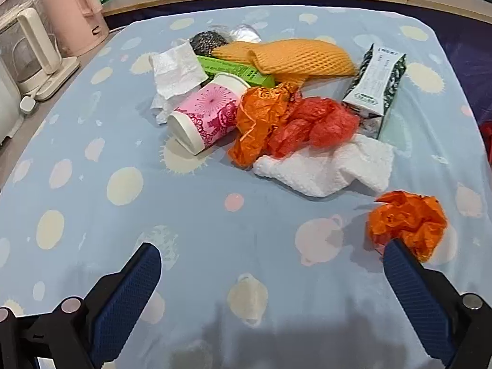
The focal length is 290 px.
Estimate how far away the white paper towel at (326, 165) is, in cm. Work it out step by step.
Physical size ~ 13.8 cm
Edges: (253, 169), (392, 163)
Apparent size = sqrt((392 - 253)**2 + (169 - 163)**2) = 139 px
Distance from the camera = focal length * physical size / apparent size = 290 * 13.8 / 139 = 28.8 cm
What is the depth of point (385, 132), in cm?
30.7
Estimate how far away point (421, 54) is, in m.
0.39
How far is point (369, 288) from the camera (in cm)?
21.0
